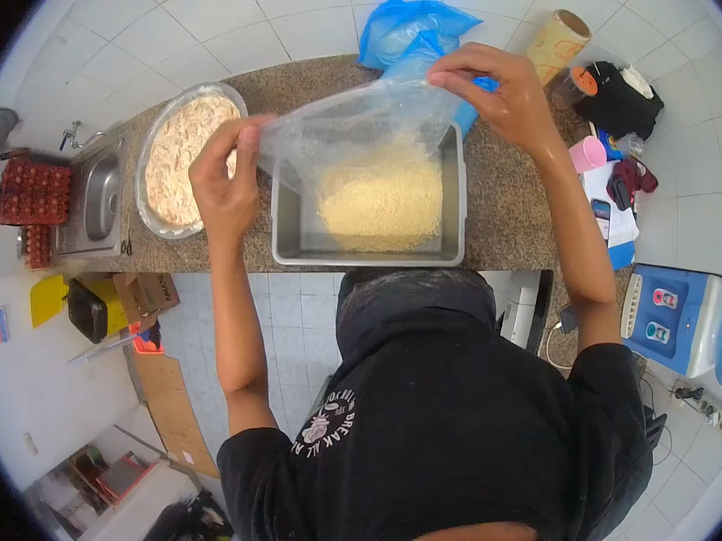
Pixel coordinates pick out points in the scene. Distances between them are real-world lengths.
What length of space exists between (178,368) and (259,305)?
1.05m

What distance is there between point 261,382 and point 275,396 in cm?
155.3

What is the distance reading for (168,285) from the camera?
1626mm

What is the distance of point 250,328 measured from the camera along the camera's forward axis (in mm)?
331

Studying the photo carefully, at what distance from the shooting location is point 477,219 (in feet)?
2.05

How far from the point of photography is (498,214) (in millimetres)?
620

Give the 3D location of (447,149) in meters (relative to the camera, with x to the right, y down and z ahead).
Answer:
(0.198, -0.284, 0.583)

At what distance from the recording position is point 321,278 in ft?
5.27

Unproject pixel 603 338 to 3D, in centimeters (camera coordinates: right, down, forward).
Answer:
(29.4, 8.6, 23.5)

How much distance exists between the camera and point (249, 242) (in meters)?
0.69

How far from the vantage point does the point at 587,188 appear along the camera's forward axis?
1.777 ft

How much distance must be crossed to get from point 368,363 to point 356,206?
1.294 feet

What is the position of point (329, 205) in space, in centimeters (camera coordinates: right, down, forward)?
(-7.4, -15.3, 64.0)

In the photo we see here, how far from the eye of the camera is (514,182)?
61.0cm

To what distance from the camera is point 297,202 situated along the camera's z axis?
647 mm
